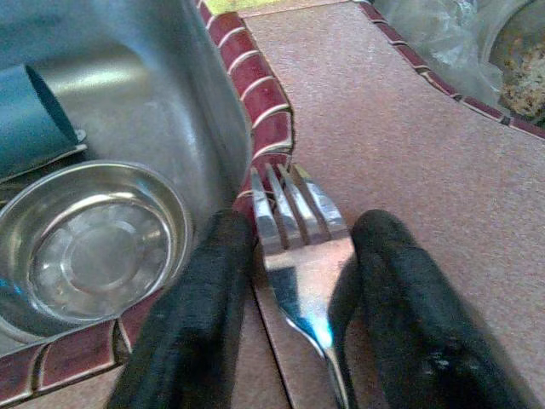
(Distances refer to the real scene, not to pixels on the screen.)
How far from pixel (357, 289) is pixel (499, 17)?
Answer:
I'd say 39.8 cm.
What is the direct line distance between pixel (83, 293) and pixel (283, 82)?
Answer:
Just about 20.8 cm.
Can the camera see the steel bowl right now? True or false?
Answer:
True.
Taking depth into account, what's the distance between pixel (129, 41) and the steel fork located at (294, 246)?
Answer:
Somewhere around 31.9 cm.
